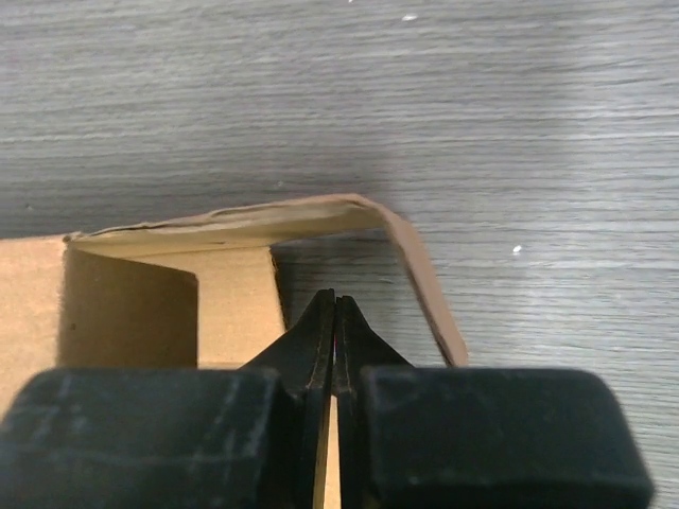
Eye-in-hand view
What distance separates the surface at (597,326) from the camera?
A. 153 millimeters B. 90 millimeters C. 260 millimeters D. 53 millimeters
A
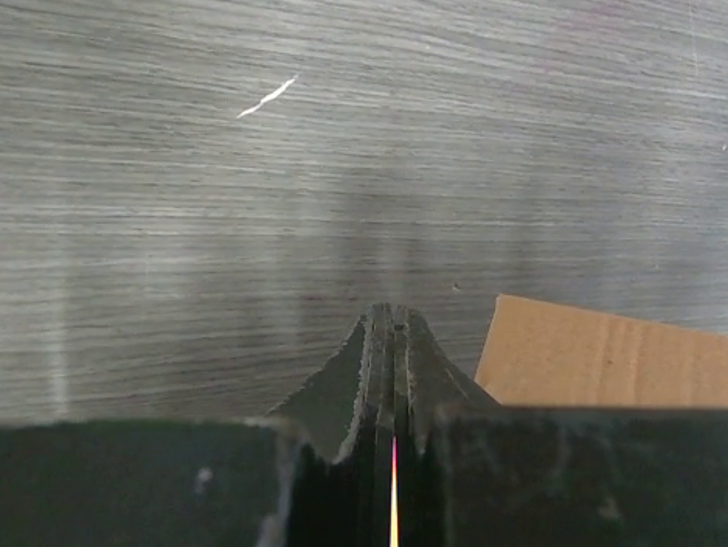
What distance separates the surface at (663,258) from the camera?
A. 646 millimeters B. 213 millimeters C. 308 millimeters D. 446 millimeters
C
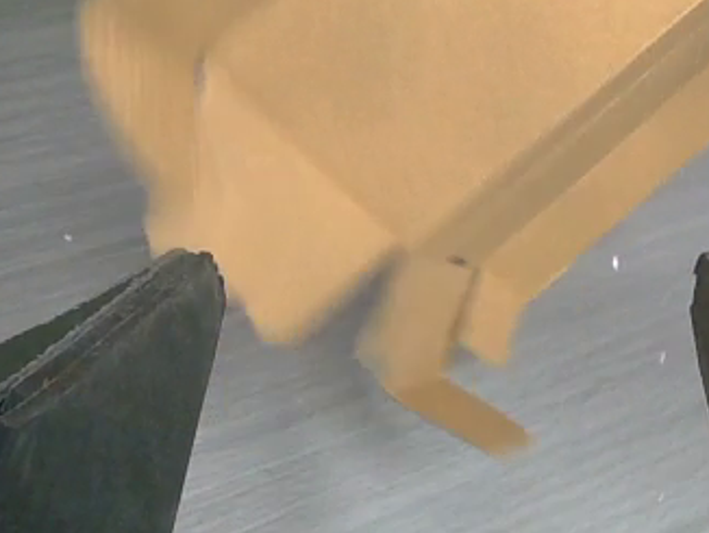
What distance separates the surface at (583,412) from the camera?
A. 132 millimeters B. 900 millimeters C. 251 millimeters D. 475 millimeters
D
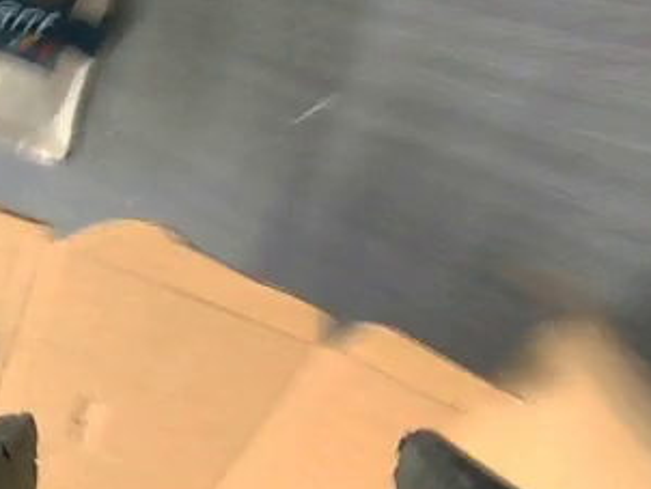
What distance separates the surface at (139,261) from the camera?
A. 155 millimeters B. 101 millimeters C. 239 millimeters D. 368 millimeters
C
